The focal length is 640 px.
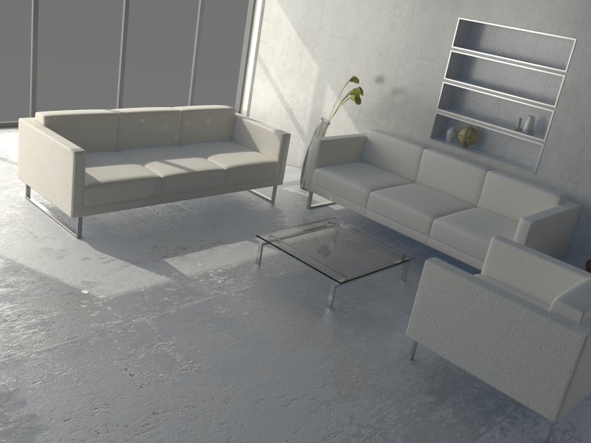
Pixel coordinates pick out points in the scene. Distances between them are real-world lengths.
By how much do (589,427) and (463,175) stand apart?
2.25 metres

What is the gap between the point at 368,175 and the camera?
5138 mm

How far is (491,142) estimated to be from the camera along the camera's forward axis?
5.20 m

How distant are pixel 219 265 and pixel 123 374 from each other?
1277mm

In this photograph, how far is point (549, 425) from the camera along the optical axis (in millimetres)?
3070

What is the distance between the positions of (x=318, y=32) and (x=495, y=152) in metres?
2.02

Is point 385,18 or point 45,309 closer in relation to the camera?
point 45,309

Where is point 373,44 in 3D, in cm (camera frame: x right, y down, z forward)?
(68, -155, 559)

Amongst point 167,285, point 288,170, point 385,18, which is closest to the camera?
point 167,285

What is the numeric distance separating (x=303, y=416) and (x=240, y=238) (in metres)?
1.89

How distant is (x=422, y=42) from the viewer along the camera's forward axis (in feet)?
17.2

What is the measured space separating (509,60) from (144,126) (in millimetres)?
2779

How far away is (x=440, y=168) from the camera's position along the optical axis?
16.5ft

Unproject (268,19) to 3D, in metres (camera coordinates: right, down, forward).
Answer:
(-0.28, -2.05, 6.42)

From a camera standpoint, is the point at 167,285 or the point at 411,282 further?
the point at 411,282

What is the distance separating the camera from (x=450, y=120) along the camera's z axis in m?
5.42

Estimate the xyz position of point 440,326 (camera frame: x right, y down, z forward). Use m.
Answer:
(0.70, 0.51, 3.15)

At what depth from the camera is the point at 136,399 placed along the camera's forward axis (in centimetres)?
273

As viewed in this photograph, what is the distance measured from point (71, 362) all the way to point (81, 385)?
0.18m

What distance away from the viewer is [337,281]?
12.1 ft

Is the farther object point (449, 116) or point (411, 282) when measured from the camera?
point (449, 116)

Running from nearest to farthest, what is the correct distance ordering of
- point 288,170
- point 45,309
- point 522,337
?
point 522,337 → point 45,309 → point 288,170

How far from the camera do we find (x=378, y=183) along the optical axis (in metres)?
4.98
